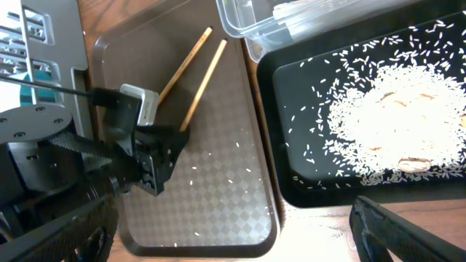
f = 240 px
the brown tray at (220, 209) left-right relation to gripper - left
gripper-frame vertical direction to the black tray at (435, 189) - down
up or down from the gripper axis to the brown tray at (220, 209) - down
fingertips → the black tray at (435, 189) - 0.263 m
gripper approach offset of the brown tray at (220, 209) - 0.200 m
